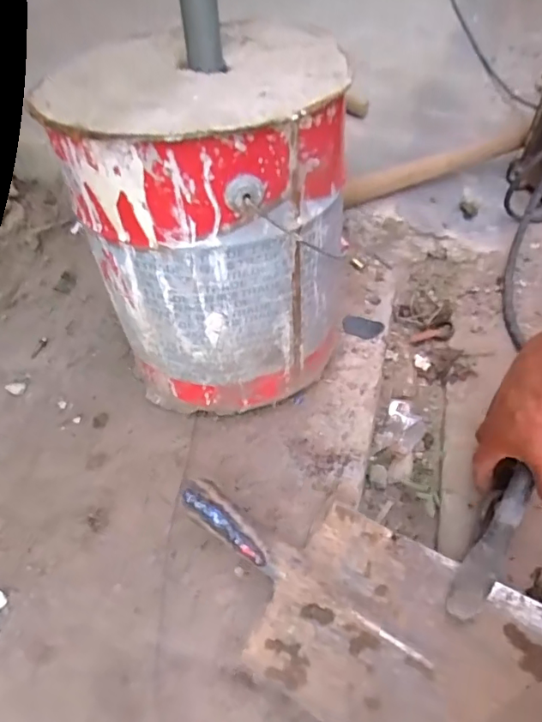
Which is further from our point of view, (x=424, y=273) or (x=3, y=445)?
(x=424, y=273)

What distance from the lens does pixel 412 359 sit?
701 millimetres

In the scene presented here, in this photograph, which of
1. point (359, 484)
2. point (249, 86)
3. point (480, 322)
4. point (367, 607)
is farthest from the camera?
point (480, 322)

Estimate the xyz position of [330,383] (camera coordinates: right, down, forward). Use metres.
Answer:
(0.077, 0.029, 0.665)

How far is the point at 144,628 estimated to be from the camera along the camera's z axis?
50.0 cm

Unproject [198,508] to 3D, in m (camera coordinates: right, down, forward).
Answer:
(-0.071, 0.144, 0.502)

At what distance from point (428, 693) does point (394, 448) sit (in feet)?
0.861

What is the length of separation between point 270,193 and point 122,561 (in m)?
0.399

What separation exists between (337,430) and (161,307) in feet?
0.849

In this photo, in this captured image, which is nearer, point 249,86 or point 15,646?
point 249,86

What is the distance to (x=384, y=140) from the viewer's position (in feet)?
3.049

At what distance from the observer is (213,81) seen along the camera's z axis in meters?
0.439

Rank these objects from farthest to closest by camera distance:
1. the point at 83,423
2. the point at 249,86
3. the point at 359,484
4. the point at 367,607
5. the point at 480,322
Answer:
the point at 480,322 > the point at 83,423 > the point at 359,484 > the point at 367,607 > the point at 249,86

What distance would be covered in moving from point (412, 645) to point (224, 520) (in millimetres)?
201

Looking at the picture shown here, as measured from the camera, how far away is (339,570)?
0.519 m

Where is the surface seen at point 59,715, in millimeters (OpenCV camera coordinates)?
(-188, 316, 460)

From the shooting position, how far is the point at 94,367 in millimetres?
711

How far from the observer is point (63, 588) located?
52.8 cm

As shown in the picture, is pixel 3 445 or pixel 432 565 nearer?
pixel 432 565

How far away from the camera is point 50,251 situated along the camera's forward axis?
0.847 meters

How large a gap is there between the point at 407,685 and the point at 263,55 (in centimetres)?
58.4

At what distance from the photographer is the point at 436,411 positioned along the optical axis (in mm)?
664

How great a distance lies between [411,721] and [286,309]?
372 millimetres
